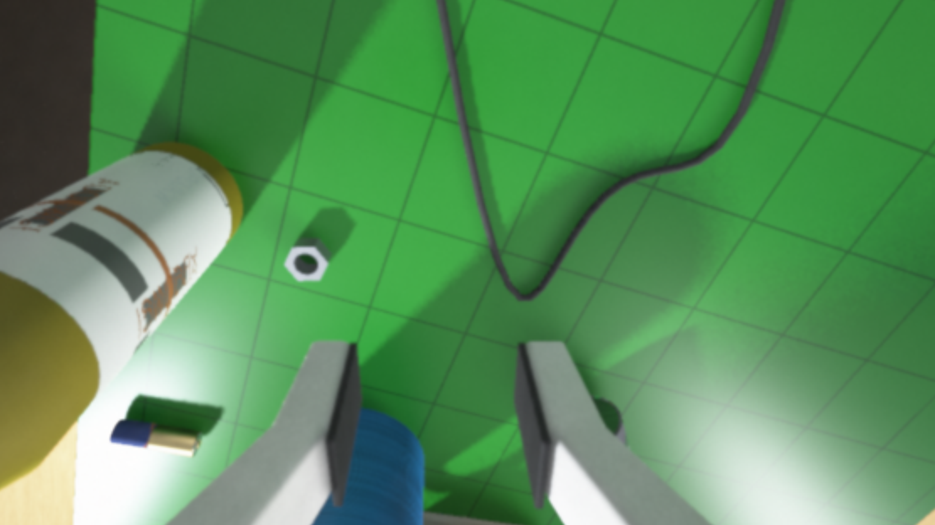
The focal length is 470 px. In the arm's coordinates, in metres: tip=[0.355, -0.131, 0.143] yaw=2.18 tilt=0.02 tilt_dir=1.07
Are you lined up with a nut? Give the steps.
Nut: pixel (305, 268)
Spot straight below the gripper: (434, 186)
Error right in the picture ~ -0.067 m
Error up in the picture ~ -0.044 m
Picture right, in the arm's axes = (cos(yaw), sin(yaw)) = (cos(2.18), sin(2.18)) = (-0.572, 0.820)
Picture up, in the arm's axes = (-sin(yaw), cos(yaw)) = (-0.820, -0.572)
Move = error right * picture right + error up * picture up = -0.067 * (-0.572, 0.820) + (-0.044) * (-0.820, -0.572) = (0.074, -0.030) m
Goal = tip + move = (0.355, -0.131) + (0.074, -0.030) = (0.429, -0.161) m
Distance to move = sqrt(0.074**2 + (-0.030)**2) = 0.080 m
Lined up (within 0.02 m)? 0.080 >= 0.02, so no
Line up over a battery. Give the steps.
Battery: pixel (155, 436)
Spot straight below the gripper: (434, 186)
Error right in the picture ~ -0.171 m
Error up in the picture ~ -0.158 m
Picture right, in the arm's axes = (cos(yaw), sin(yaw)) = (cos(2.18), sin(2.18)) = (-0.572, 0.820)
Picture up, in the arm's axes = (-sin(yaw), cos(yaw)) = (-0.820, -0.572)
Move = error right * picture right + error up * picture up = -0.171 * (-0.572, 0.820) + (-0.158) * (-0.820, -0.572) = (0.227, -0.050) m
Goal = tip + move = (0.355, -0.131) + (0.227, -0.050) = (0.582, -0.181) m
Distance to move = sqrt(0.227**2 + (-0.050)**2) = 0.232 m
Lined up already (within 0.02 m)? 0.232 >= 0.02, so no
